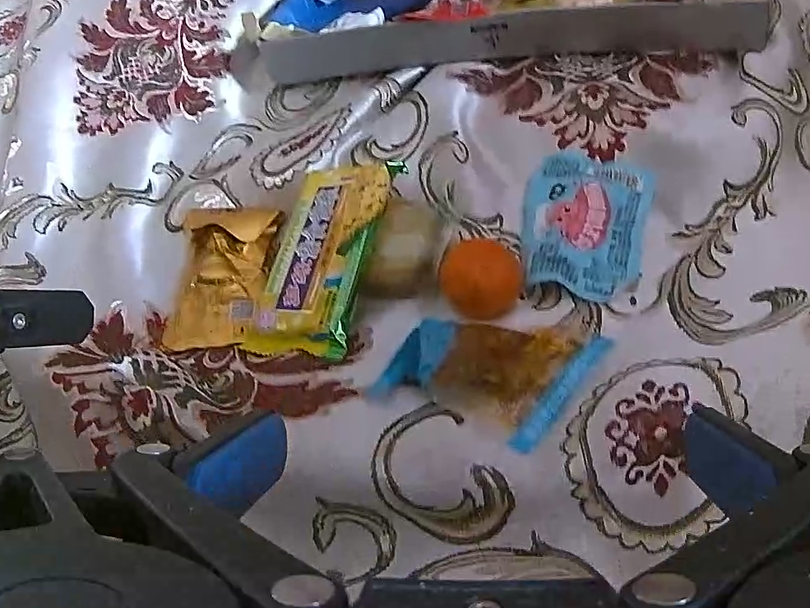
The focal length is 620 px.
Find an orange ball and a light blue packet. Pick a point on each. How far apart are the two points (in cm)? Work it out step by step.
Orange ball: pixel (479, 275), depth ≈ 27.4 cm
Light blue packet: pixel (585, 212), depth ≈ 30.5 cm
Gap in the image plane ≈ 6.1 cm
Depth gap = 30.5 − 27.4 = 3.1 cm
Distance = √(gap in the image plane² + depth gap²) = √(6.1² + 3.1²) = 6.8 cm
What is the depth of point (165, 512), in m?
0.067
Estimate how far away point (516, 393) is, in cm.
22.1
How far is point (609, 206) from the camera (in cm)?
30.7
